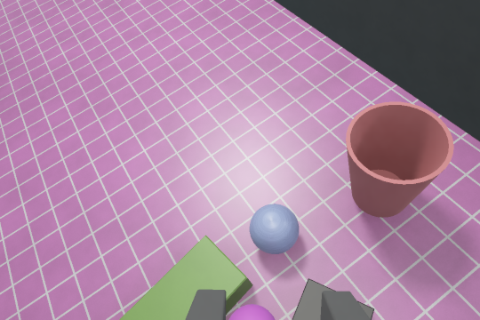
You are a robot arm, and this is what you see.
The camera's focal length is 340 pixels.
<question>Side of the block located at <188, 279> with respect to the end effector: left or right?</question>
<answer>left</answer>
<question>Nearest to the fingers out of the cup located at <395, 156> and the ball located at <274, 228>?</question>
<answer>the ball</answer>
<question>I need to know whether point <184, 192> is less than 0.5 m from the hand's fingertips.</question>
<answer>yes</answer>
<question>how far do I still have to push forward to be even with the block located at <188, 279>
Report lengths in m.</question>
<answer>~0.163 m</answer>
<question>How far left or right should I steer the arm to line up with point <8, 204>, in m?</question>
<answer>left 0.278 m</answer>
